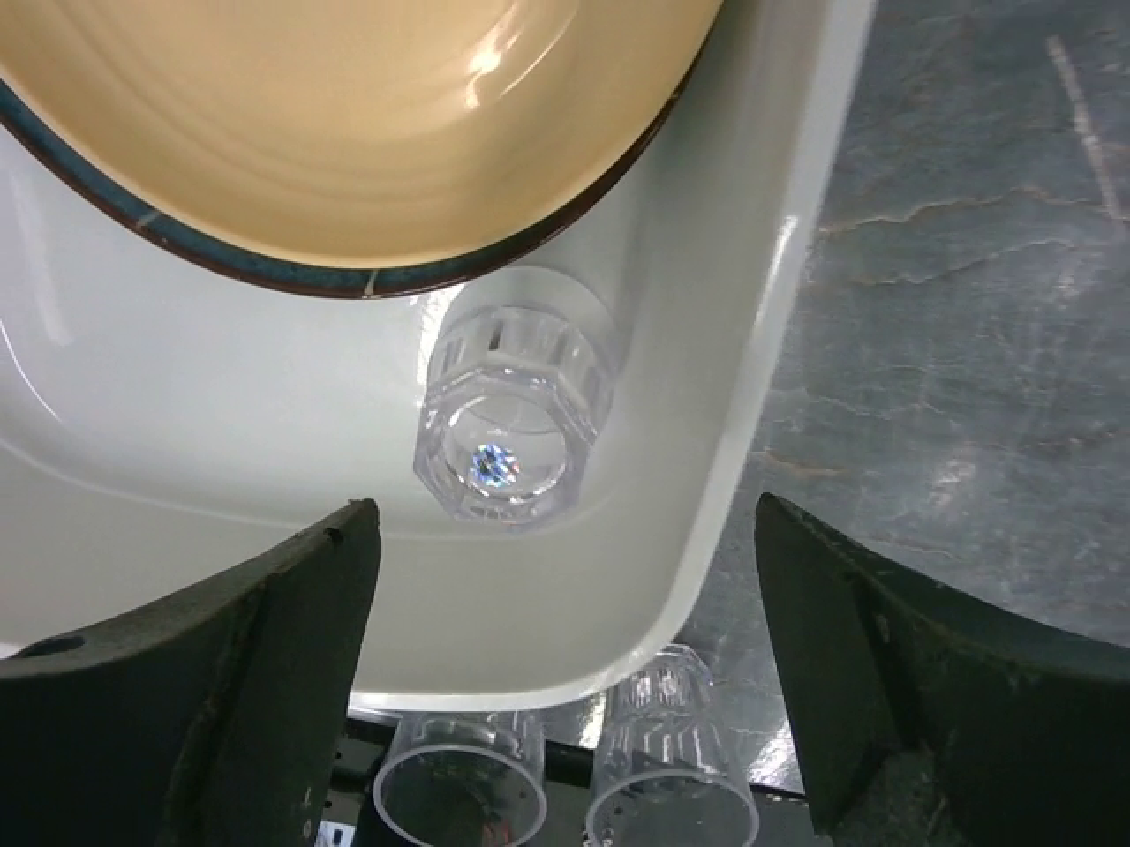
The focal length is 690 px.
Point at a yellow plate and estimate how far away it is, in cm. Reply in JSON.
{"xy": [339, 133], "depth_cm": 19.4}
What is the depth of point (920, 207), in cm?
21.8
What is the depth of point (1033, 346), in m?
0.24
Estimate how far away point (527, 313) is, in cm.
19.7
